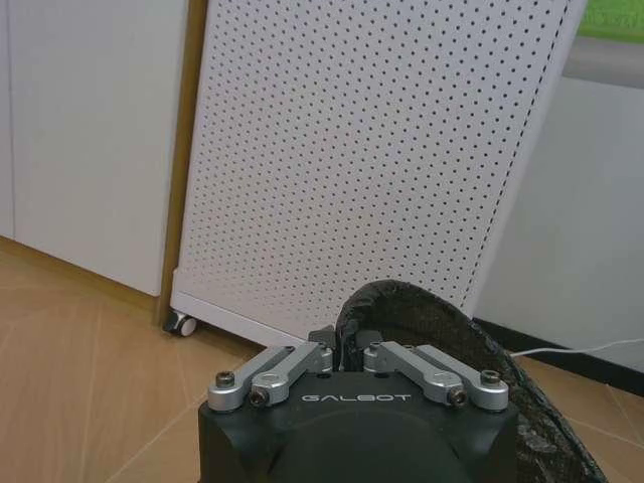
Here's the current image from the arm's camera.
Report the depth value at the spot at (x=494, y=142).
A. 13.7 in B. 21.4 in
B.
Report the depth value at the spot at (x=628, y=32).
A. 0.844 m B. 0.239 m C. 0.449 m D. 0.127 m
A.
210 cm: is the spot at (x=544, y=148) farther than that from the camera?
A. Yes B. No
B.
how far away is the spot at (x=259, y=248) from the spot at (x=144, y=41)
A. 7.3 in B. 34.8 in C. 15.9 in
C.
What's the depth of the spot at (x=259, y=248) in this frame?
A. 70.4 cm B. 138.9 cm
A.
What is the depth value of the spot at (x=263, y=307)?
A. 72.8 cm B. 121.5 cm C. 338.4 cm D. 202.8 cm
A.
